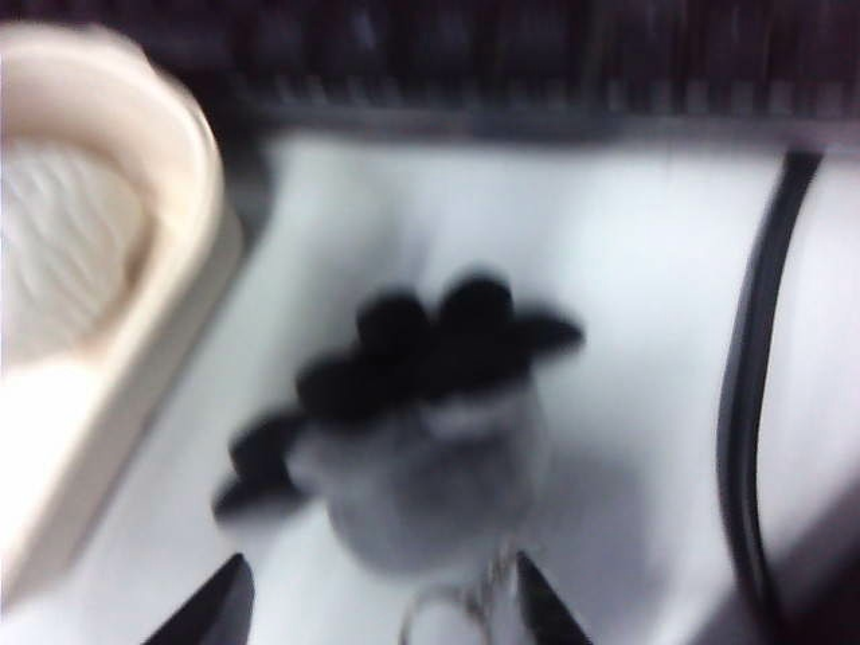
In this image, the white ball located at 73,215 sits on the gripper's left.
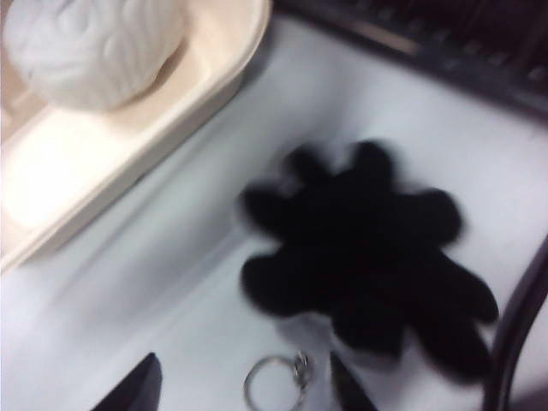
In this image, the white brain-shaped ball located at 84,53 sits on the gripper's left.
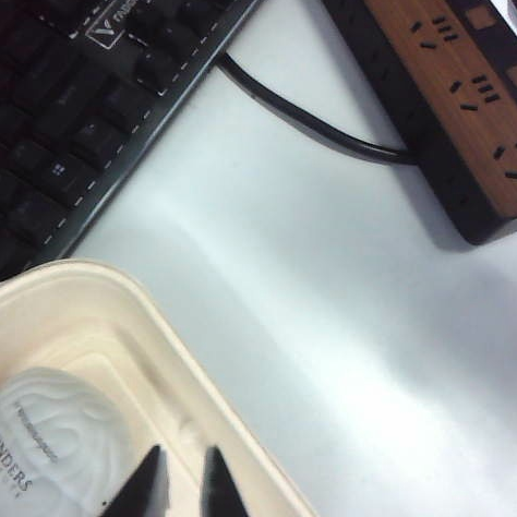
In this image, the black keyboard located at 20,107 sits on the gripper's left.
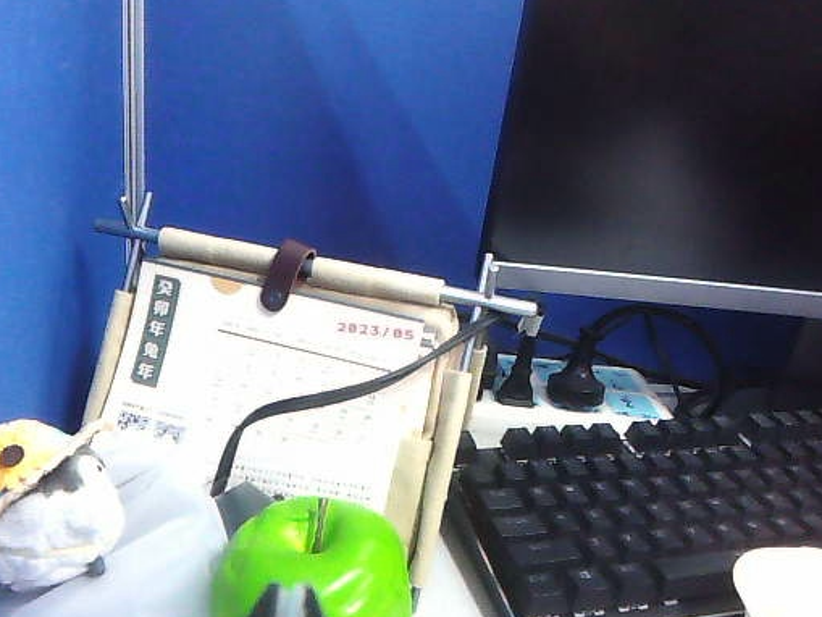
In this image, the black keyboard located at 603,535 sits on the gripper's right.
